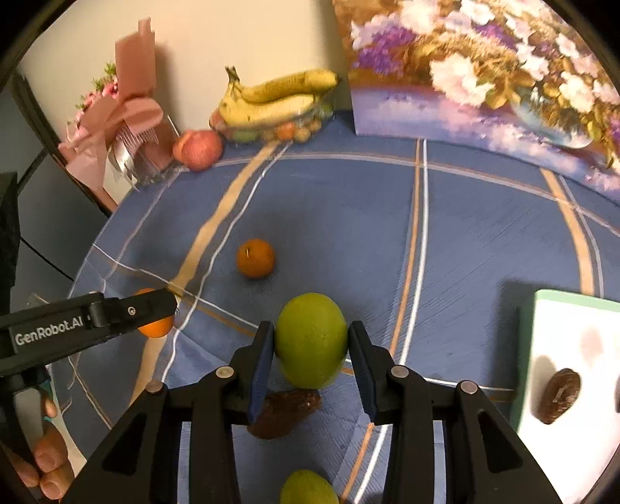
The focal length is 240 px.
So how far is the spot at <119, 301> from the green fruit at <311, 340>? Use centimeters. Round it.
about 10 cm
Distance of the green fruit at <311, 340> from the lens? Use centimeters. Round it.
about 10 cm
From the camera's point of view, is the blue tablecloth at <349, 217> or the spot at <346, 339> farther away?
the blue tablecloth at <349, 217>
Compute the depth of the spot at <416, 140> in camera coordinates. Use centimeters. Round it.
about 27 cm
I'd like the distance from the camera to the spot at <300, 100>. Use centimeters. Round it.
about 28 cm
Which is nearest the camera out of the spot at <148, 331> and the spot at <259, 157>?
the spot at <148, 331>
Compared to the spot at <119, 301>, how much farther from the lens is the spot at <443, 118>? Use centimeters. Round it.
about 14 cm
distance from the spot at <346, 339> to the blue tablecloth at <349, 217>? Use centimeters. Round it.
about 14 cm
